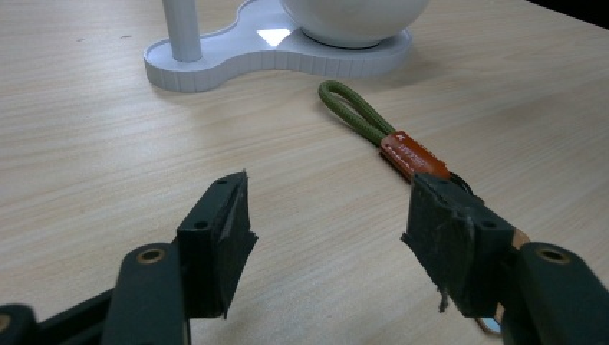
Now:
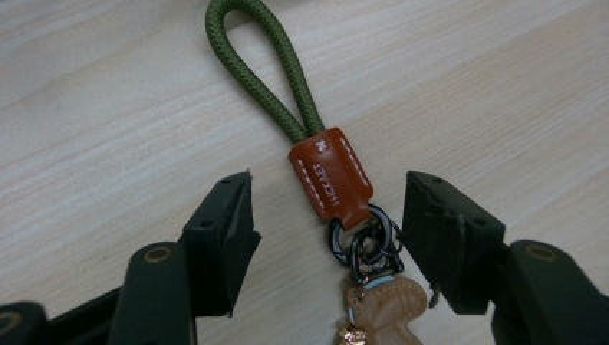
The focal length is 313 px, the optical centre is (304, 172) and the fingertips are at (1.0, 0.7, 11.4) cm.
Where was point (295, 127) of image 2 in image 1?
[379, 134]
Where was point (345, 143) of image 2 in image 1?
[415, 139]
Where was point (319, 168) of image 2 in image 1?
[403, 148]
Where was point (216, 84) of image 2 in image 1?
[324, 122]
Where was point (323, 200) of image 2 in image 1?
[414, 166]
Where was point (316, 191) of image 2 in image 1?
[406, 162]
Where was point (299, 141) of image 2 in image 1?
[384, 138]
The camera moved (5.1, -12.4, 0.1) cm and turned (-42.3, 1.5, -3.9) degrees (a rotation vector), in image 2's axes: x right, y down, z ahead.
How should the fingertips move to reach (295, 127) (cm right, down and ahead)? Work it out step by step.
Same point in image 1: (379, 134)
Lens distortion: small
Without the rotation = (379, 134) rotated by (42.3, -1.5, 3.9) degrees = (420, -179)
Shift in y = -179 - 127 = -306 px
Pixels from centre = -179 - 172 = -351 px
Depth = (focal length * move down - pixels from centre * move ahead) / shift = (313 * (-12.4) - (-351) * 0.1) / (-306) = (-3881.2 - (-35.1)) / (-306) = -3846.1 / (-306) = 12.6 cm
Right of the camera = (x - centre x) * depth / focal length = (295 - 304) * 12.6 / 313 = -0.4 cm
Down from the camera = (y - centre y) * depth / focal length = (127 - 172) * 12.6 / 313 = -1.8 cm
From the fingertips = (right, down, depth) - fingertips = (-0.4, -1.8, 12.6) - (1.0, 0.7, 11.4) = (-1.4, -2.5, 1.2) cm
Between the fingers? no
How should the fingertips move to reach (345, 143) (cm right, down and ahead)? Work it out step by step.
Same point in image 1: (415, 139)
Lens distortion: small
Without the rotation = (415, 139) rotated by (42.3, -1.5, 3.9) degrees = (469, -162)
Shift in y = -162 - 143 = -305 px
Pixels from centre = -162 - 172 = -334 px
Depth = (focal length * move down - pixels from centre * move ahead) / shift = (313 * (-12.4) - (-334) * 0.1) / (-305) = (-3881.2 - (-33.4)) / (-305) = -3847.8 / (-305) = 12.6 cm
Right of the camera = (x - centre x) * depth / focal length = (345 - 304) * 12.6 / 313 = 1.7 cm
Down from the camera = (y - centre y) * depth / focal length = (143 - 172) * 12.6 / 313 = -1.2 cm
From the fingertips = (right, down, depth) - fingertips = (1.7, -1.2, 12.6) - (1.0, 0.7, 11.4) = (0.7, -1.9, 1.2) cm
Between the fingers? no
